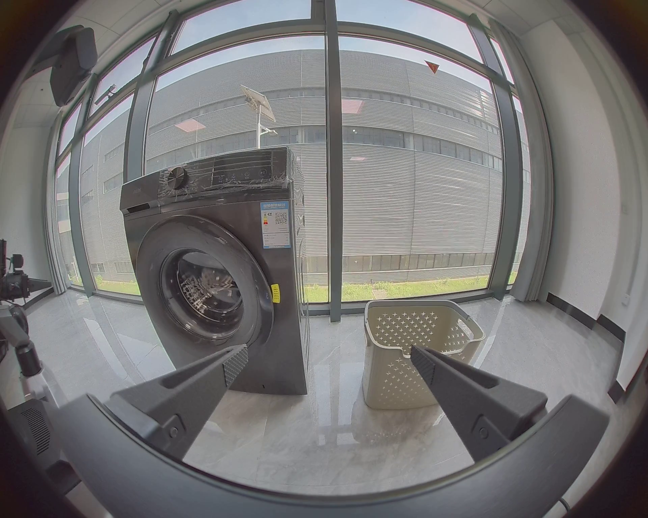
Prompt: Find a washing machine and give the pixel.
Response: <216, 269>

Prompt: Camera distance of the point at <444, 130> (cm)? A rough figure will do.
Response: About 84 cm from the camera.

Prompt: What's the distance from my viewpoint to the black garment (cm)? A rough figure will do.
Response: No black garment in view, so I can't say.

